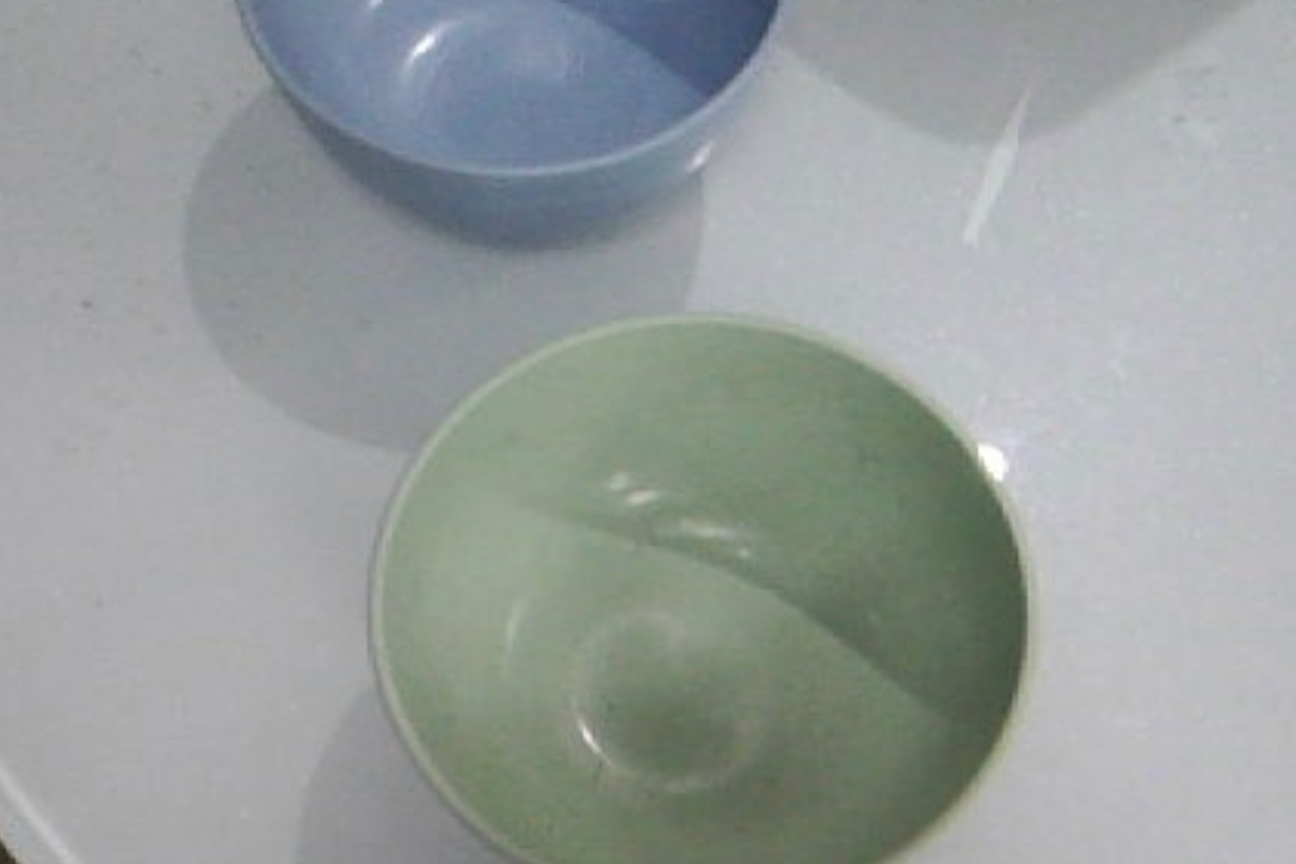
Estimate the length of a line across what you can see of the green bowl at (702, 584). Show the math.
Real span ≈ 13.0 cm
Edge pixels: (374, 610), (1026, 610)
Apparent span = 1026 - 374 = 652 px
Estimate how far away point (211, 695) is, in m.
0.356
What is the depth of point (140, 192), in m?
0.409
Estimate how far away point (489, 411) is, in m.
0.320
